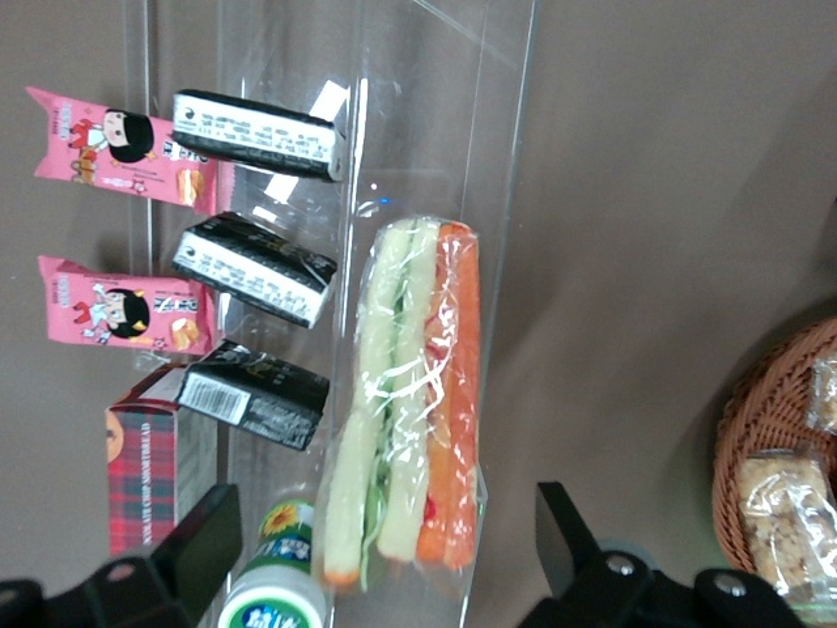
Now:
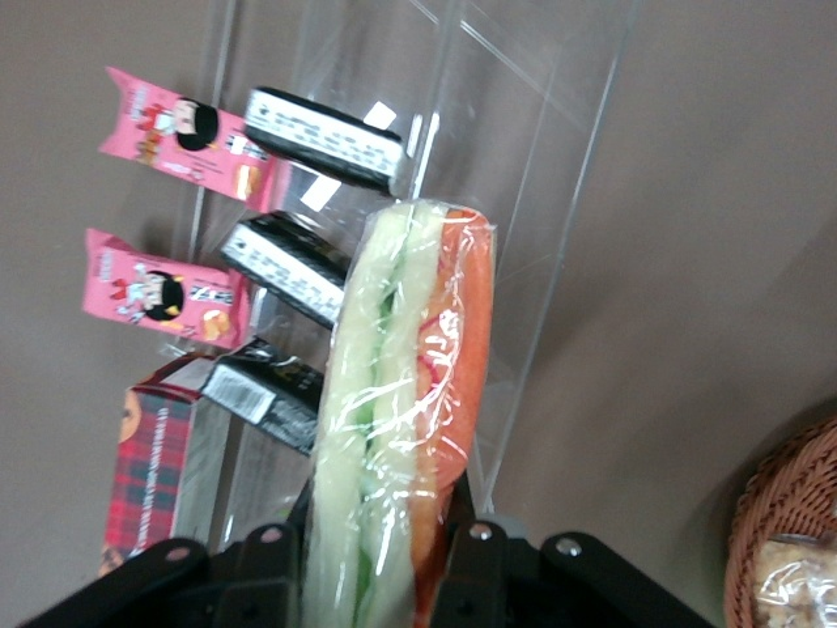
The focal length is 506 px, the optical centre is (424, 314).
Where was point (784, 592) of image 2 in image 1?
[767, 503]
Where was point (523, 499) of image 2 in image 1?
[515, 455]
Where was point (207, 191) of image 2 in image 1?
[154, 201]
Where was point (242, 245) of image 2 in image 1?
[192, 252]
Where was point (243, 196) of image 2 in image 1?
[190, 202]
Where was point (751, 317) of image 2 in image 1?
[709, 249]
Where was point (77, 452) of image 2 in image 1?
[72, 477]
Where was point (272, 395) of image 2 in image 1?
[248, 395]
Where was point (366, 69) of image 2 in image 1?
[296, 54]
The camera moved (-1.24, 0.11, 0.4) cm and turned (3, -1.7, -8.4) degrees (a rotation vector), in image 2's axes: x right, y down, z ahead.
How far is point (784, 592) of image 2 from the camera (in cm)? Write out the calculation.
Same point in image 1: (767, 503)
Lens distortion: small
Without the rotation = (767, 503) rotated by (-3, 1.7, 8.4) degrees = (763, 590)
Shift in x = 763 - 784 = -21 px
Pixels from centre = 763 - 424 = 339 px
Depth = (focal length * move right - pixels from centre * move ahead) / shift = (506 * (-1.24) - 339 * 0.4) / (-21) = (-627.44 - 135.6) / (-21) = -763.04 / (-21) = 36.3 cm
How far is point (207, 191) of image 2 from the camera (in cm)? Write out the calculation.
Same point in image 1: (154, 201)
Lens distortion: small
Without the rotation = (154, 201) rotated by (-3, 1.7, 8.4) degrees = (193, 194)
Shift in x = 193 - 207 = -14 px
Pixels from centre = 193 - 424 = -231 px
Depth = (focal length * move right - pixels from centre * move ahead) / shift = (506 * (-1.24) - (-231) * 0.4) / (-14) = (-627.44 - (-92.4)) / (-14) = -535.04 / (-14) = 38.2 cm
